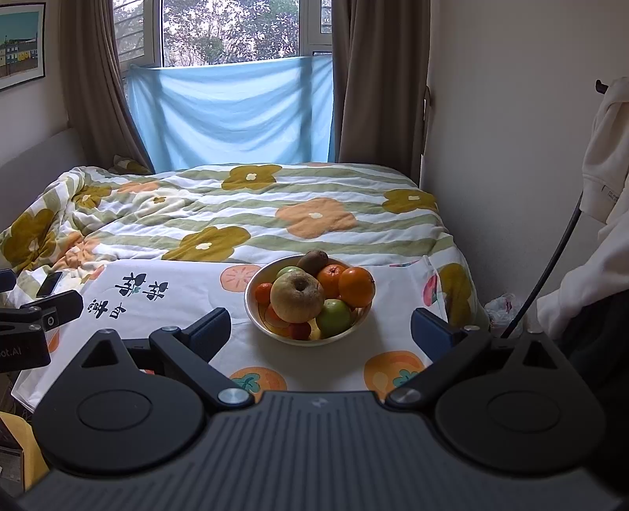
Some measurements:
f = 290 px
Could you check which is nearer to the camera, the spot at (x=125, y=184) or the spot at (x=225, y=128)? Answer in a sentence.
The spot at (x=125, y=184) is closer to the camera.

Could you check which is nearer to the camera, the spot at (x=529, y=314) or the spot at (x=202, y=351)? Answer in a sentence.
The spot at (x=202, y=351) is closer to the camera.

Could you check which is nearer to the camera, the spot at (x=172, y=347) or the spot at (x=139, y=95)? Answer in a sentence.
The spot at (x=172, y=347) is closer to the camera.

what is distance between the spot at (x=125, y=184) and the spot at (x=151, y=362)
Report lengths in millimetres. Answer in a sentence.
I get 1586 millimetres.

